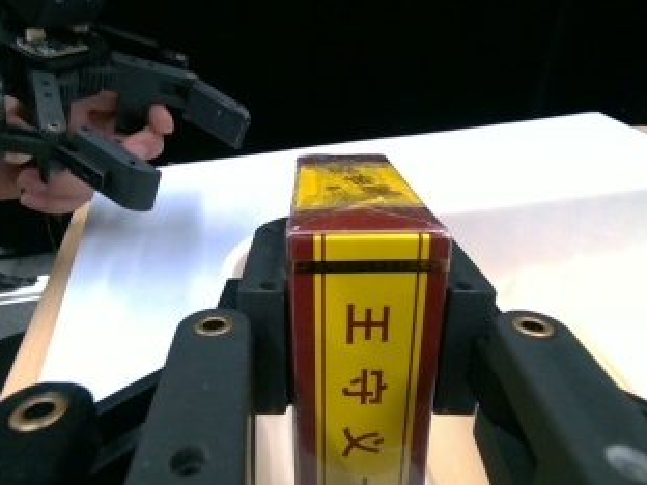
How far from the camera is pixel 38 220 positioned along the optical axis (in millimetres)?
1337

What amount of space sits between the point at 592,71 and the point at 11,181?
4.278ft

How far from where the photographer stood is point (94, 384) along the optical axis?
0.215 metres

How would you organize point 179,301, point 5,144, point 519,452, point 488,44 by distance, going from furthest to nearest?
1. point 488,44
2. point 179,301
3. point 5,144
4. point 519,452

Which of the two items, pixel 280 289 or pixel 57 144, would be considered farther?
pixel 57 144

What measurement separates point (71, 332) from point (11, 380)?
35mm

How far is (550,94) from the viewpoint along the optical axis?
1167mm

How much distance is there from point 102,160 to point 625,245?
0.712 ft

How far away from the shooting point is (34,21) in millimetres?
197

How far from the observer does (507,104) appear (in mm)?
1162

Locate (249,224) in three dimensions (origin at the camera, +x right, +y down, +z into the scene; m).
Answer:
(-0.053, -0.013, 0.323)

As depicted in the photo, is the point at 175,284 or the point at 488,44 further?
the point at 488,44

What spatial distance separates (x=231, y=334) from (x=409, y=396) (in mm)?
36

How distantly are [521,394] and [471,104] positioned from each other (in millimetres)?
1186

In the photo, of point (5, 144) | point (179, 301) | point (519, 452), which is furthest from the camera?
point (179, 301)

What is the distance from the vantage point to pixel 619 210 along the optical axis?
0.575 feet

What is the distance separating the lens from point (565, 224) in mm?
173

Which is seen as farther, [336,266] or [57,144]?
[57,144]

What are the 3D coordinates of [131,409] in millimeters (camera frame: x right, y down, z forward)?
(-30, 26, 68)

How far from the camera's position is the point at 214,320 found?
75 millimetres

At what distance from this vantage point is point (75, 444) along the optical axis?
5.4 cm

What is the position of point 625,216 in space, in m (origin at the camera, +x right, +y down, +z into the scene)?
(0.116, -0.010, 0.177)

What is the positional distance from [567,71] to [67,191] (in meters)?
1.234
